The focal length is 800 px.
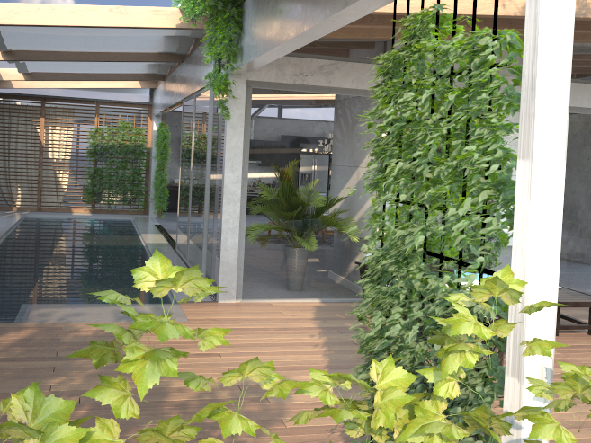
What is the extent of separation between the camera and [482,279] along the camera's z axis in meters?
2.40

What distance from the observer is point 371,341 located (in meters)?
4.38

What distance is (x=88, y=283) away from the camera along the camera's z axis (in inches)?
436

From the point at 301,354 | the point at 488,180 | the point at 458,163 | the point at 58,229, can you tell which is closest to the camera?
the point at 488,180

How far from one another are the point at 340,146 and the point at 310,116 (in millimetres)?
523

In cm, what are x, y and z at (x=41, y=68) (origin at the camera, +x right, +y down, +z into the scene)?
(-534, -323, 1703)

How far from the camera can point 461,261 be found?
11.5 feet

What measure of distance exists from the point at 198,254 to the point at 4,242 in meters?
5.48

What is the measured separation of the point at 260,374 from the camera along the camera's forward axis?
222 centimetres

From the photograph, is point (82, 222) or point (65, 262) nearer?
point (65, 262)

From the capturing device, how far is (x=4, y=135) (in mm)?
22040

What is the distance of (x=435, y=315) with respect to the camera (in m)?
3.44

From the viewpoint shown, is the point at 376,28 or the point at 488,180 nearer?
the point at 488,180

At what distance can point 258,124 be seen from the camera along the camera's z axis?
31.3 feet

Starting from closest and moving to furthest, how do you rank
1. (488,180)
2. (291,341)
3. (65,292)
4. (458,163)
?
(488,180)
(458,163)
(291,341)
(65,292)

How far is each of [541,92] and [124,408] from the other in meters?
1.79

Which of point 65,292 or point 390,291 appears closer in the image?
point 390,291

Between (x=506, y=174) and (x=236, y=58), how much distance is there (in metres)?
5.86

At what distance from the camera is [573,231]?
10.7 meters

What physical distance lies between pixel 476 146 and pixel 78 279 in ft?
29.5

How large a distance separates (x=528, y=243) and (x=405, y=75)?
60.7 inches

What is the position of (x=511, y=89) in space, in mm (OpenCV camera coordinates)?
(865, -530, 3135)

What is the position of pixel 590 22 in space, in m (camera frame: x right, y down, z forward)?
(3.40, -2.30, 8.91)
